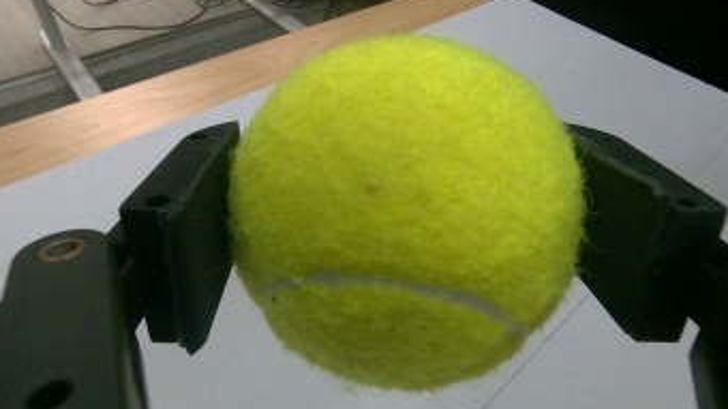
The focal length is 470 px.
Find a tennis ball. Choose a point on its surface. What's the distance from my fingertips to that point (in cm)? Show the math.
Where the fingertips would meet: pixel (386, 174), depth ≈ 10.8 cm
Tennis ball: pixel (405, 200), depth ≈ 5.8 cm
Ahead = object depth - fingertip depth = 5.8 - 10.8 = -5.0 cm
Right of the fingertips ≈ 0.0 cm
Down from the fingertips ≈ 0.5 cm
Distance = sqrt(ahead^2 + right^2 + down^2) = sqrt((-5.0)^2 + 0.0^2 + 0.5^2) = 5.0 cm
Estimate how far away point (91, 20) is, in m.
1.771
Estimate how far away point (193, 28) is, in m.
1.812
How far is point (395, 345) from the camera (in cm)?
6.3
